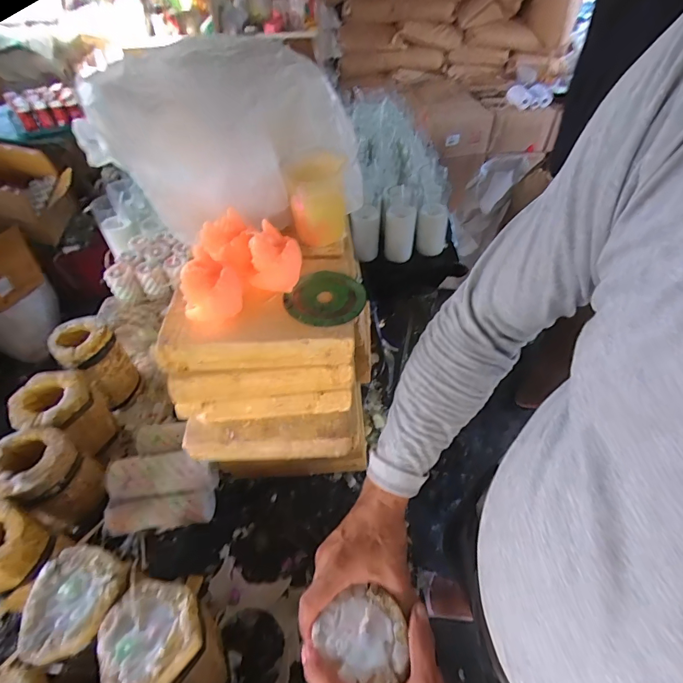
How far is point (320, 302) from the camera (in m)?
0.46
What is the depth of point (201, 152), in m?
0.42
